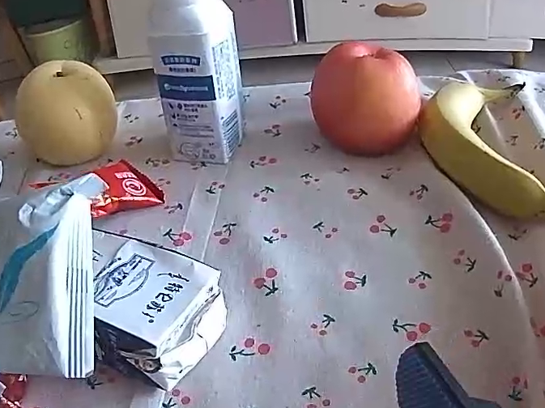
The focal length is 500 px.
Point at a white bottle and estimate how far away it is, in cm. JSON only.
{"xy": [189, 29], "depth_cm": 29.0}
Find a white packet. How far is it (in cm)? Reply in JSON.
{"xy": [5, 266], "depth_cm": 21.7}
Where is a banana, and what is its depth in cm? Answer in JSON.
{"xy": [455, 146], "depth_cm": 27.5}
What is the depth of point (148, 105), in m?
0.44
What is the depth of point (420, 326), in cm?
21.7
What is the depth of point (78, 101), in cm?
34.8
